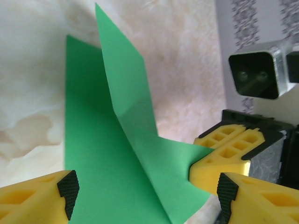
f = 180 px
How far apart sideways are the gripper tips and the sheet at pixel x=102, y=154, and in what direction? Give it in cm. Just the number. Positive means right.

-4.4

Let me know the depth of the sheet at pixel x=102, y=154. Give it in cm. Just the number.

18.2

